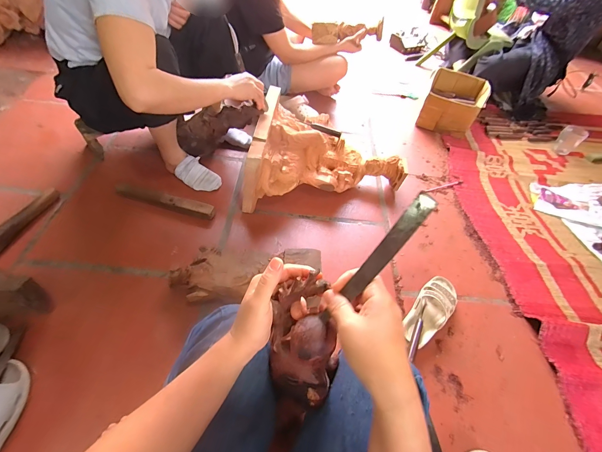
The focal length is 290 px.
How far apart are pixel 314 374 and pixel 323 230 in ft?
1.979

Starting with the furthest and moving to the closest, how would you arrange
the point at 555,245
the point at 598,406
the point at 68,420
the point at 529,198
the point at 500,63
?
the point at 500,63 → the point at 529,198 → the point at 555,245 → the point at 598,406 → the point at 68,420

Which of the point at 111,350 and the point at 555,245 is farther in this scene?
the point at 555,245

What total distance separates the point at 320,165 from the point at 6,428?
36.91 inches

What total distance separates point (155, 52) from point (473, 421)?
3.493 ft

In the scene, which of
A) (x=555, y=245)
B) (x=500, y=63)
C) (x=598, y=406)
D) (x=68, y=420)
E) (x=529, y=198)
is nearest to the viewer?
(x=68, y=420)

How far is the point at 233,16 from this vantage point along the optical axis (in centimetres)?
117.7

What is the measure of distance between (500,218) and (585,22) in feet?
3.426

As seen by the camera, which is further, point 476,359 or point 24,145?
point 24,145

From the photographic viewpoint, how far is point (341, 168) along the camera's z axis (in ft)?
3.264

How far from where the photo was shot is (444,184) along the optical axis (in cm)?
111.6

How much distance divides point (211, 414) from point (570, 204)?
1.345 m

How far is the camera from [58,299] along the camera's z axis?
70.6 cm

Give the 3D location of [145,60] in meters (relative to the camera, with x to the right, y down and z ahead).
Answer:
(-0.332, -0.352, 0.626)

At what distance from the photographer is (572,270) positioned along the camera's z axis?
0.901 metres

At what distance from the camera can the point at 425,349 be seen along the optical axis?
715mm

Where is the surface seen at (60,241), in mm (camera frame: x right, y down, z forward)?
(-680, 43, 831)

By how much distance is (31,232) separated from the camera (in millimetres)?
838

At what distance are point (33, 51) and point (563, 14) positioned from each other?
2441 mm

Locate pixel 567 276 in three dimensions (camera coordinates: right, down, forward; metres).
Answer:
(0.809, 0.154, 0.893)

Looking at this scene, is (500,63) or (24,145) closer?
(24,145)

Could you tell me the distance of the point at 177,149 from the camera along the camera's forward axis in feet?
3.115

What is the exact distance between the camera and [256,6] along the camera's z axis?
3.784 ft
